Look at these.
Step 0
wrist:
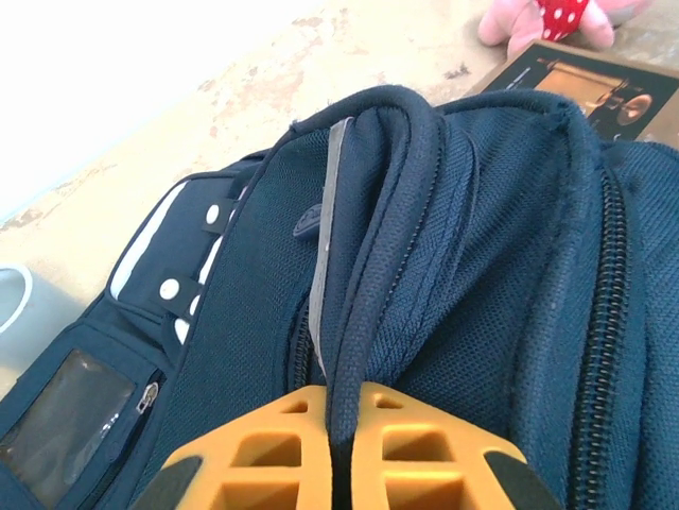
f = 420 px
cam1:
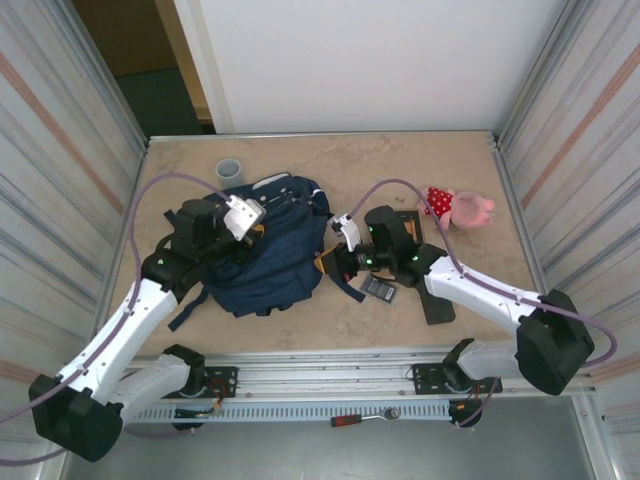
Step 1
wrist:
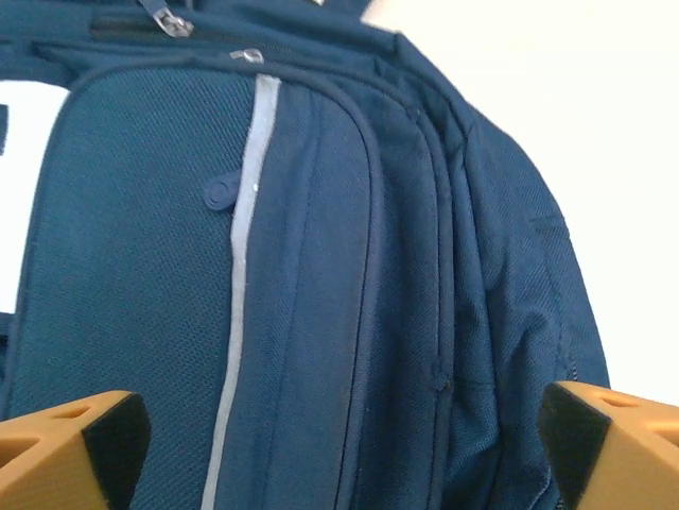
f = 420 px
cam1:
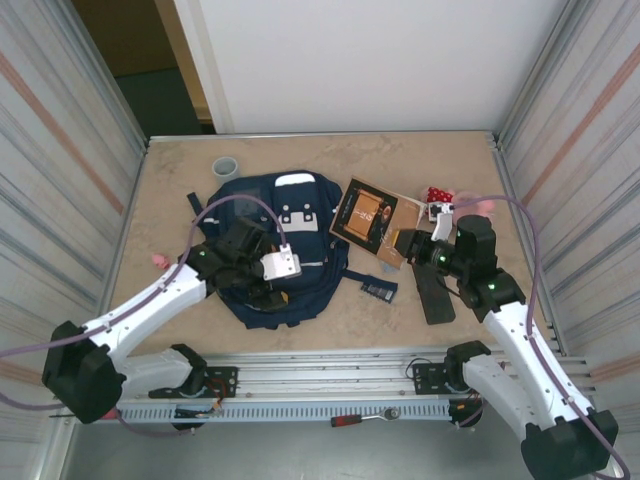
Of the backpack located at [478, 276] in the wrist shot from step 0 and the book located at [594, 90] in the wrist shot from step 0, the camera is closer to the backpack.
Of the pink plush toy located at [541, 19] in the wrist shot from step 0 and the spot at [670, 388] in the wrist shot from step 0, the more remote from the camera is the pink plush toy located at [541, 19] in the wrist shot from step 0.
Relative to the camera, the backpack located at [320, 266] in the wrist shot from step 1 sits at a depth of 15.0 cm.
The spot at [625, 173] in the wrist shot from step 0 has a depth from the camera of 10.8 cm.
